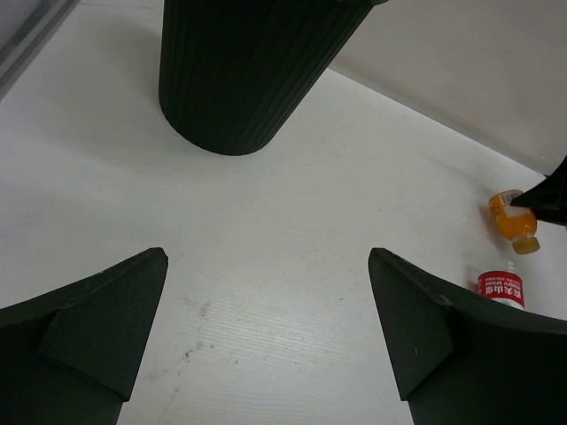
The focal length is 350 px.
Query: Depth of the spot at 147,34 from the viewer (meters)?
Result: 0.538 meters.
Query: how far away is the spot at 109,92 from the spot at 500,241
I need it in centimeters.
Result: Estimated: 73.7 centimeters.
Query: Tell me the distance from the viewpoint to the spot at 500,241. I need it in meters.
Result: Roughly 0.687 meters.
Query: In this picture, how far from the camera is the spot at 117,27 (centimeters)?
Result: Close to 51.9 centimeters.
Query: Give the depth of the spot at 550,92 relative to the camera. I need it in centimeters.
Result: Close to 74.3 centimeters.
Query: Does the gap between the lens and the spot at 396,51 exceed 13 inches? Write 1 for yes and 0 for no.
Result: 1
